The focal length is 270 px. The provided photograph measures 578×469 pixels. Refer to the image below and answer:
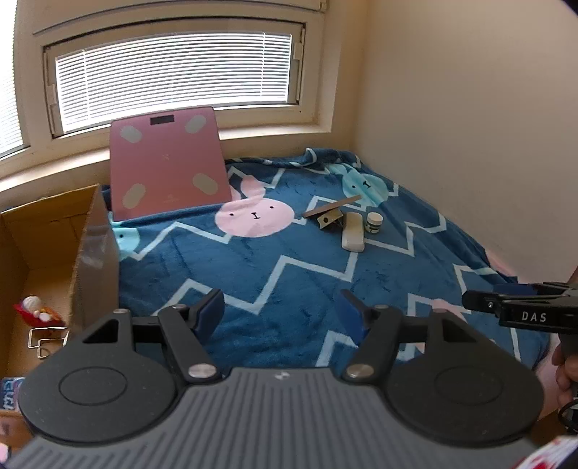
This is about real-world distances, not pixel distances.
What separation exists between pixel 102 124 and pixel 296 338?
665 mm

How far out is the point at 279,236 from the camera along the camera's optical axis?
0.476 m

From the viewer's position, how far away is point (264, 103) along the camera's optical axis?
71.0 centimetres

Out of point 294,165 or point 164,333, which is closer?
point 164,333

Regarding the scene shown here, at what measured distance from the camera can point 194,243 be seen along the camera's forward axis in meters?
0.443

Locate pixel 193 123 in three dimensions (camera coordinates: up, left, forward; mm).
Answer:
(246, 205, 575)

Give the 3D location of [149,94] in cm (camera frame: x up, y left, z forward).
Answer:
(33.9, 33.2, 56.1)

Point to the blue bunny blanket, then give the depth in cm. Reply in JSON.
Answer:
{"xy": [282, 274], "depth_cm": 40.0}

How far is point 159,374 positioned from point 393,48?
2.418 ft

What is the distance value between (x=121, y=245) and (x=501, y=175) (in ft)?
2.335

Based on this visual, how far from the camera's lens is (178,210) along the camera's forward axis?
508 mm

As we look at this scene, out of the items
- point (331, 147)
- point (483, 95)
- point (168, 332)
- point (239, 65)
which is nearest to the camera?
point (168, 332)

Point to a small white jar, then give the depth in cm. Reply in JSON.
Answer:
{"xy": [373, 221], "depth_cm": 48.8}

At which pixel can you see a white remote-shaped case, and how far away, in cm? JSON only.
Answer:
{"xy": [353, 236], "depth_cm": 46.8}

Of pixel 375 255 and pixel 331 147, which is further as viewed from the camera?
pixel 331 147

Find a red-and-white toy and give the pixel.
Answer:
(34, 308)

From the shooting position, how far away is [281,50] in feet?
2.064

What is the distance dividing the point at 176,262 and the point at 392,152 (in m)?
0.561

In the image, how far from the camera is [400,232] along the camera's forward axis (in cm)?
50.4

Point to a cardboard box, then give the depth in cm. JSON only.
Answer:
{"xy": [95, 252], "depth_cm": 26.5}

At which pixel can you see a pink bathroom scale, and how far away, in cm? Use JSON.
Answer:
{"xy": [168, 162], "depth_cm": 53.5}

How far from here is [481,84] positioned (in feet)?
1.161

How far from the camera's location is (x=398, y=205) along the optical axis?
58.6 cm
